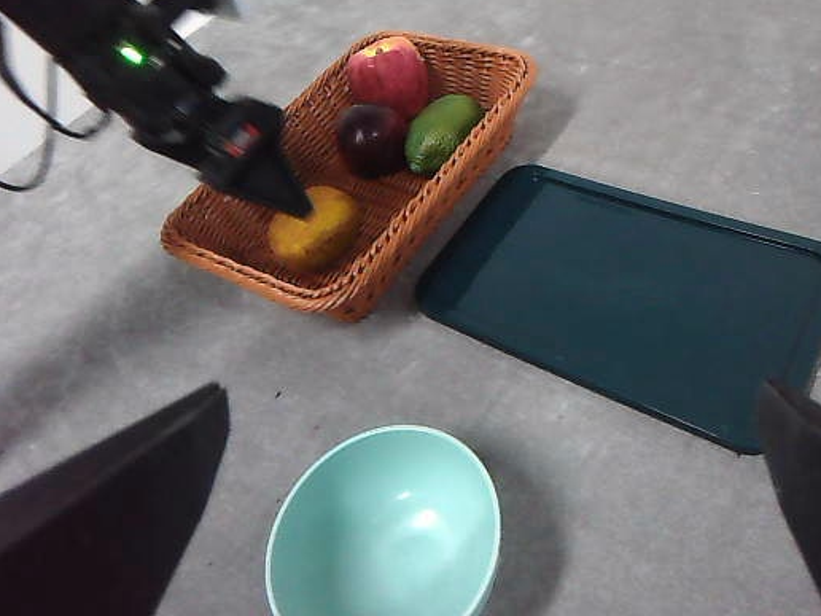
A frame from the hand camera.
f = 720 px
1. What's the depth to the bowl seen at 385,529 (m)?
0.407 m
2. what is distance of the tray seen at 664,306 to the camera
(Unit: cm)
47.5 cm
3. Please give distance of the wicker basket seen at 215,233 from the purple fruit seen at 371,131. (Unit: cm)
14.9 cm
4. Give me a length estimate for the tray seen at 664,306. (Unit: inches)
10.5 in
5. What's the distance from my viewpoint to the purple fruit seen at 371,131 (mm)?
576 mm
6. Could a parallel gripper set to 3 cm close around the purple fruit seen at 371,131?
No
